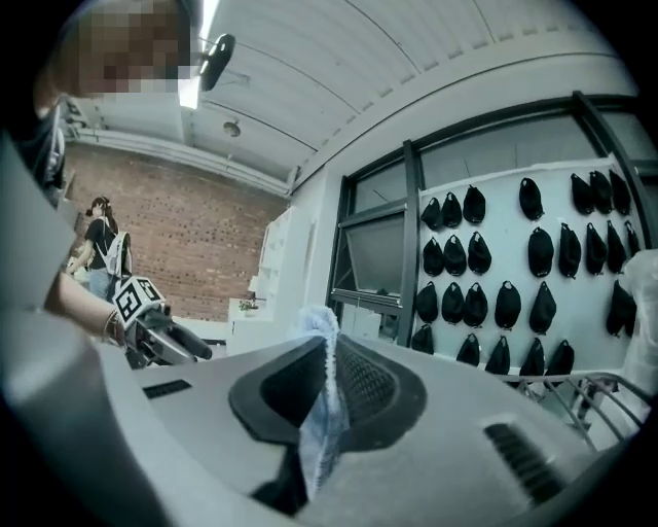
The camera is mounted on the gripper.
(1) Can you tell how far the surface at <459, 223> is from the camera?
Solution: 0.89 metres
(2) farther from camera: the surface at <271, 164> than the surface at <336, 172>? True or false?
Solution: True
(3) What is the depth value of the surface at <403, 138>?
Solution: 1.19 metres
